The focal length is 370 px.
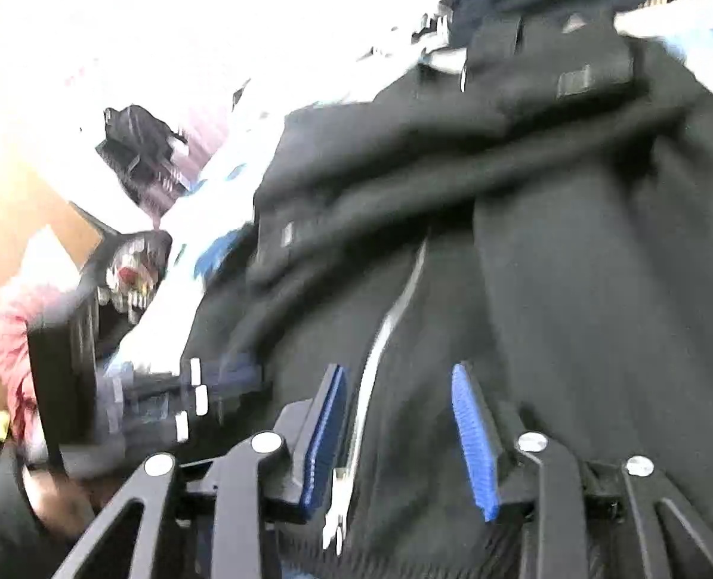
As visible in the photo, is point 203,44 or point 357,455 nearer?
point 357,455

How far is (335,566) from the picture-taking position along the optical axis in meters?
0.150

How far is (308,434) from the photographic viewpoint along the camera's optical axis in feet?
0.280

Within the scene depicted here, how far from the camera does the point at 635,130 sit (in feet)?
0.546

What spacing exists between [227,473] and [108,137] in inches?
124.81

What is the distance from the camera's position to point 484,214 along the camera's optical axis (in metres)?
0.228

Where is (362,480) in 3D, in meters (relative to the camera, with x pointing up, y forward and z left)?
(-0.096, 0.166, -0.001)

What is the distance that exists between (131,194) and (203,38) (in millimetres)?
1685

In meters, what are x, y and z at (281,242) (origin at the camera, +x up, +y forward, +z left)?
(0.048, 0.373, 0.079)

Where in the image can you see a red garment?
[11,338]

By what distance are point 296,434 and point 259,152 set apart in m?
1.032

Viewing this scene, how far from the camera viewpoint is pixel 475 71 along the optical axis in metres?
0.394

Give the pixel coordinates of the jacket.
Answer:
[607,273]

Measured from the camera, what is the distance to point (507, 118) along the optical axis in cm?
23.8

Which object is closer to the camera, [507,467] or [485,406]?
[507,467]

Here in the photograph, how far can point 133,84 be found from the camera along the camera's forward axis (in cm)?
279.1

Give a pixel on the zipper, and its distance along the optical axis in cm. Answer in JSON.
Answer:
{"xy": [374, 356], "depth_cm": 21.8}

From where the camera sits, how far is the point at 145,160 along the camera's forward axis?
8.141 ft

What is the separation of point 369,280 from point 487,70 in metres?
0.308

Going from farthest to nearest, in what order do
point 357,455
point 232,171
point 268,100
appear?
point 268,100, point 232,171, point 357,455
